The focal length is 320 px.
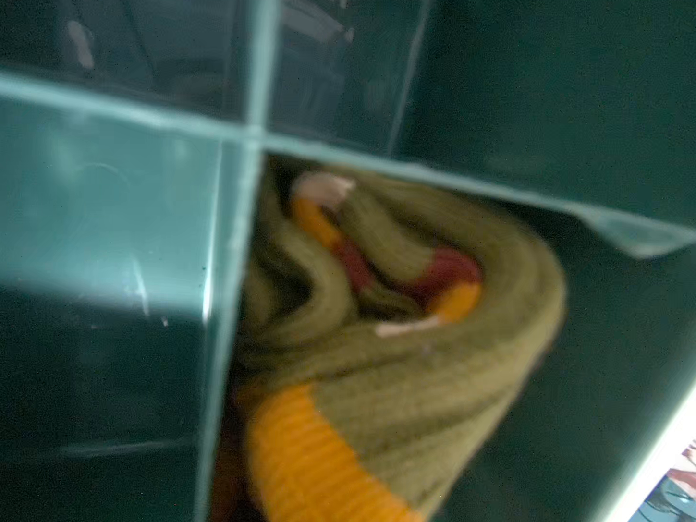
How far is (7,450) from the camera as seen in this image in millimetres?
97

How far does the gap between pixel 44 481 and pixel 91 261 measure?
70mm

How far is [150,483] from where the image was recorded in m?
0.107

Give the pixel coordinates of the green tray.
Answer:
(93, 219)

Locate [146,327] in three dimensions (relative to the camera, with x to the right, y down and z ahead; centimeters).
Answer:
(-6.5, 2.0, 10.0)

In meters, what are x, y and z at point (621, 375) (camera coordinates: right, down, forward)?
(0.042, 0.016, 0.053)

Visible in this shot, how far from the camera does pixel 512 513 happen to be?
64mm

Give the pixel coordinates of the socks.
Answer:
(392,359)

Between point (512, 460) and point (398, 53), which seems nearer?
point (512, 460)

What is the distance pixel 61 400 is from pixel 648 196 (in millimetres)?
153

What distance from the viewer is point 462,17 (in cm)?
8.9

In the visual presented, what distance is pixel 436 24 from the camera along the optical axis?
9.7 cm

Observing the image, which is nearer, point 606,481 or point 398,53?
point 606,481

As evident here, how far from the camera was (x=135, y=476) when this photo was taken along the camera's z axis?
0.107 m

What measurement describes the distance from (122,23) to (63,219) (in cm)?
4.9

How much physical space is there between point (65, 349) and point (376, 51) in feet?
0.415

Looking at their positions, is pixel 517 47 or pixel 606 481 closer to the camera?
pixel 606 481

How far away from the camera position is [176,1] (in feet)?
0.245

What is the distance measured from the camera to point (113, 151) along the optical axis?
0.264 ft
